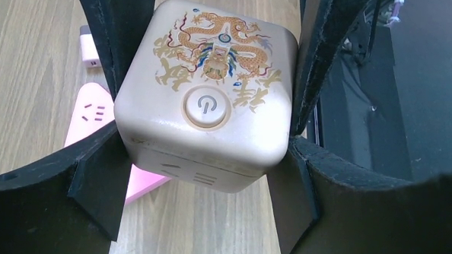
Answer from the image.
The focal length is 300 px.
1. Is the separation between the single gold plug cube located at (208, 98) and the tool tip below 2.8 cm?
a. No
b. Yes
a.
